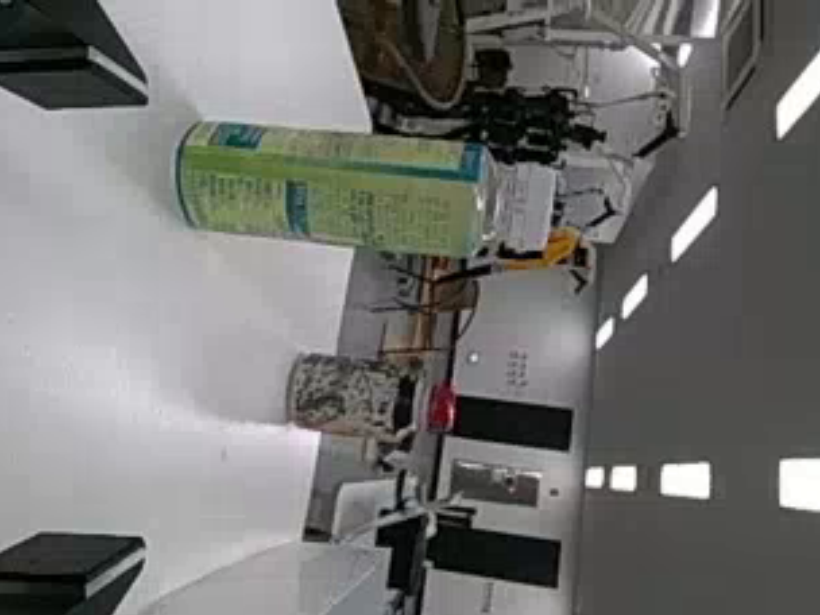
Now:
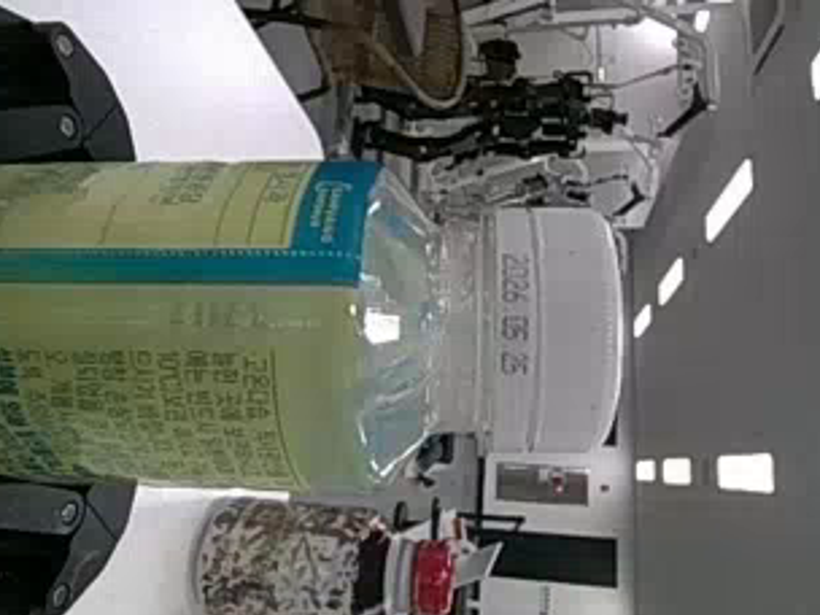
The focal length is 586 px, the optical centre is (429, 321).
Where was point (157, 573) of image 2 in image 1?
[273, 381]
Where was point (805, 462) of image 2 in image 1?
[737, 470]
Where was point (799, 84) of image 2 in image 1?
[765, 123]
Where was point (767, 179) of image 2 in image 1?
[728, 208]
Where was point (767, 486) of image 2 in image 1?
[703, 493]
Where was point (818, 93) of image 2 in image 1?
[781, 131]
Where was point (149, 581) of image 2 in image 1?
[270, 383]
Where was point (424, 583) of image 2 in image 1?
[438, 410]
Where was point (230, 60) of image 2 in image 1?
[333, 61]
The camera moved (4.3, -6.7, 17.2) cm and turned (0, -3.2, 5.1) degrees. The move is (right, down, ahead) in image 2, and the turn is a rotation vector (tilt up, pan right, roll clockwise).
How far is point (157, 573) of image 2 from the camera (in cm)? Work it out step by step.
Match in image 1: (273, 381)
Lens distortion: small
Corrected for the turn = (273, 381) rotated by (0, 3.2, -5.1) degrees = (313, 392)
Parallax in y = 392 − 573 = -181 px
Pixels from centre = 392 − 321 = 71 px
Depth = (focal length × move down − pixels from centre × move ahead) / parallax = (586 × (-6.7) − 71 × 17.2) / (-181) = (-3926.2 − 1221.2) / (-181) = -5147.4 / (-181) = 28.4 cm
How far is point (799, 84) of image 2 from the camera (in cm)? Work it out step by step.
Match in image 1: (765, 123)
Lens distortion: small
Corrected for the turn = (765, 123) rotated by (0, 3.2, -5.1) degrees = (790, 85)
Parallax in x = 790 − 799 = -9 px, too small to triangulate
Depth ≈ 403.7 cm
